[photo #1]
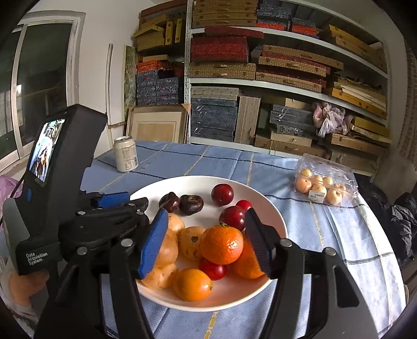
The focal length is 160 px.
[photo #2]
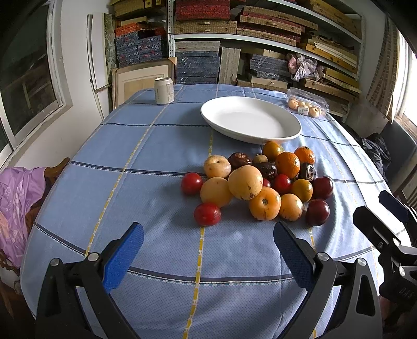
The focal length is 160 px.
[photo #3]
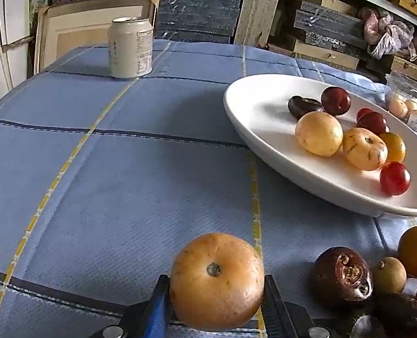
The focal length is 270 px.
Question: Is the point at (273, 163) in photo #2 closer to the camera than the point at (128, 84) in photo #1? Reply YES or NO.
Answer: YES

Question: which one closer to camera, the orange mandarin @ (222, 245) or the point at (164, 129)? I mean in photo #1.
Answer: the orange mandarin @ (222, 245)

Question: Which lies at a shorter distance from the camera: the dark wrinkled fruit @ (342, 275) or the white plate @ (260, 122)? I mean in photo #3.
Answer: the dark wrinkled fruit

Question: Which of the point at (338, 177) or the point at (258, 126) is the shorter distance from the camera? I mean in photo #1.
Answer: the point at (338, 177)

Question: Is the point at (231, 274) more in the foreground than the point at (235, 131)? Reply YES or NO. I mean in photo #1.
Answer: YES

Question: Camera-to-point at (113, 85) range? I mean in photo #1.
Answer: 114 cm

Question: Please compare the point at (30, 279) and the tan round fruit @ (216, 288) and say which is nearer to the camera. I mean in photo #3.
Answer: the tan round fruit @ (216, 288)

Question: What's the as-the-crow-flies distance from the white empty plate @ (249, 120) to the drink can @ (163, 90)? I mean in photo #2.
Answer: 29 cm

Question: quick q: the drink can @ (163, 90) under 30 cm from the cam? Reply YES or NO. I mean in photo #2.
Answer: NO

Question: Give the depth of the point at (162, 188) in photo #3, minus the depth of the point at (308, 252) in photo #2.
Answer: 13 cm

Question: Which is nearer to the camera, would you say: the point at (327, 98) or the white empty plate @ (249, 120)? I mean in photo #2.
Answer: the white empty plate @ (249, 120)

